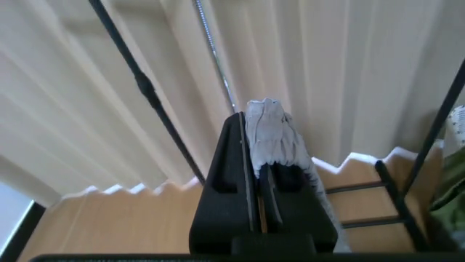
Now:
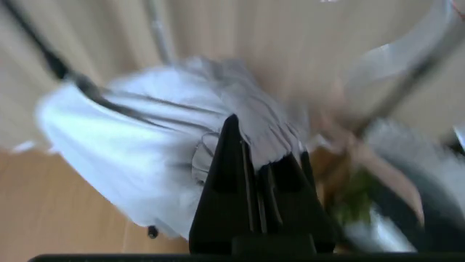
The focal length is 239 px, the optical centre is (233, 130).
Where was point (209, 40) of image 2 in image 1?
[263, 57]
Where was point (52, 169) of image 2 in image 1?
[136, 205]
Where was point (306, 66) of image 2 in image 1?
[364, 66]
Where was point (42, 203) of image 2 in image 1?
[129, 235]
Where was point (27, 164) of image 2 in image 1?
[118, 201]
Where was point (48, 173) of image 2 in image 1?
[133, 208]
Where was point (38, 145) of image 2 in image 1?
[125, 183]
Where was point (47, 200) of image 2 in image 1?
[133, 232]
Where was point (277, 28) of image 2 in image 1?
[325, 32]
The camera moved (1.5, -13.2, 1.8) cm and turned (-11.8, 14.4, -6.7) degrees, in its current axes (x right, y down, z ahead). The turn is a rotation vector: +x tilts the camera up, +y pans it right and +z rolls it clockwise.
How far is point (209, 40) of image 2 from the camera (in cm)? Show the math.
Same point in image 1: (263, 57)
Lens distortion: small
Without the rotation = (263, 57) rotated by (11.8, -14.4, 6.7) degrees = (215, 0)
Disparity in y = 0 - 40 = -40 px
Pixels from centre = 0 - 130 = -130 px
Depth = (focal length * move down - pixels from centre * move ahead) / disparity = (239 * (-13.2) - (-130) * 1.8) / (-40) = (-3154.8 - (-234)) / (-40) = -2920.8 / (-40) = 73.0 cm
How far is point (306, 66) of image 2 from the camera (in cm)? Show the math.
Same point in image 1: (364, 66)
Lens distortion: small
Without the rotation = (364, 66) rotated by (11.8, -14.4, 6.7) degrees = (309, 32)
Disparity in y = 32 - 66 = -34 px
Pixels from centre = 32 - 130 = -98 px
Depth = (focal length * move down - pixels from centre * move ahead) / disparity = (239 * (-13.2) - (-98) * 1.8) / (-34) = (-3154.8 - (-176.4)) / (-34) = -2978.4 / (-34) = 87.6 cm
